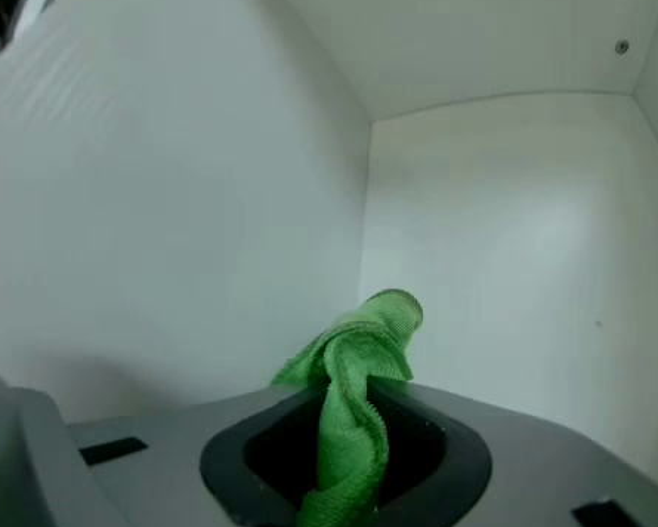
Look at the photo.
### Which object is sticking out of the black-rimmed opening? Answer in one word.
Cloth

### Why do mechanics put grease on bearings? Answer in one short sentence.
Grease reduces friction and wear between the moving parts.

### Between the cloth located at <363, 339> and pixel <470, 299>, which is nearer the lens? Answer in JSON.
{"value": "cloth located at <363, 339>"}

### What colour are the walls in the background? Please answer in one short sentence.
The walls are white.

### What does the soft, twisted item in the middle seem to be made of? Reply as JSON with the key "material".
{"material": "fabric"}

